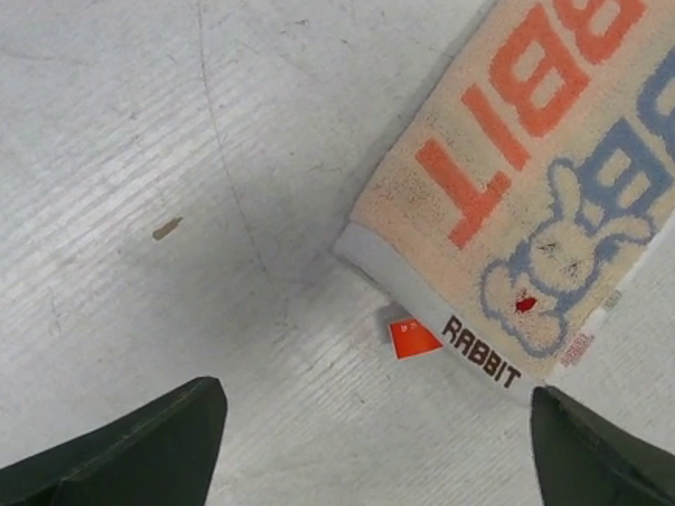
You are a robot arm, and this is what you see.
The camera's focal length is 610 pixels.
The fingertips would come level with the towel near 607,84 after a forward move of 0.164 metres.
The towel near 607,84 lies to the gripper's right.
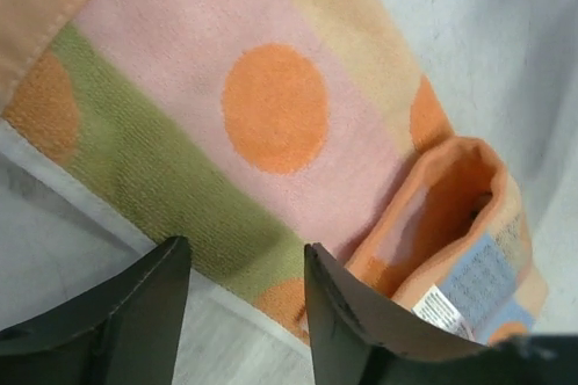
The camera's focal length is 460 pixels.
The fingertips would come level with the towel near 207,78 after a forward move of 0.042 metres.
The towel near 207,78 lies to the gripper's left.
